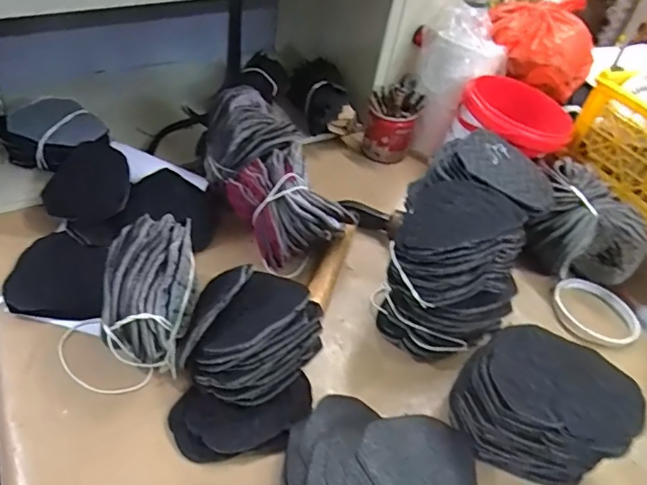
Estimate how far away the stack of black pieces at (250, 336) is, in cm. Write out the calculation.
Edges: (279, 276), (227, 403)
Real span ~ 11.9 cm
Span in pixels = sqrt((279 - 227)**2 + (403 - 276)**2) = 137 px
Focal length ~ 510 px
Depth = focal length * real span / span in pixels = 510 * 11.9 / 137 = 44.3 cm
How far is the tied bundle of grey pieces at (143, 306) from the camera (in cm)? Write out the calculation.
Edges: (167, 214), (148, 368)
Real span ~ 13.8 cm
Span in pixels = sqrt((167 - 148)**2 + (368 - 214)**2) = 155 px
Depth = focal length * real span / span in pixels = 510 * 13.8 / 155 = 45.4 cm
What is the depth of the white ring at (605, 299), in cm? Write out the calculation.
Edges: (551, 292), (639, 336)
Real span ~ 10.5 cm
Span in pixels = sqrt((639 - 551)**2 + (336 - 292)**2) = 98 px
Depth = focal length * real span / span in pixels = 510 * 10.5 / 98 = 54.6 cm
